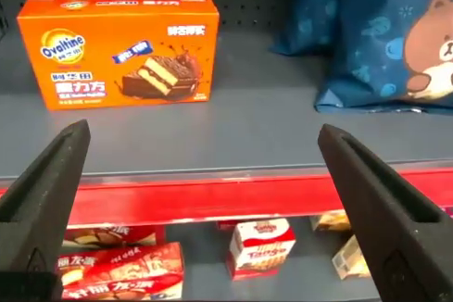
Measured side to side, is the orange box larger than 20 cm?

nope

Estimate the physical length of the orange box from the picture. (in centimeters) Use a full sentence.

Along its longest axis, the orange box measures 17.5 cm.

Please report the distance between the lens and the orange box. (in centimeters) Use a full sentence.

The scene depth at the orange box is 28.8 cm.

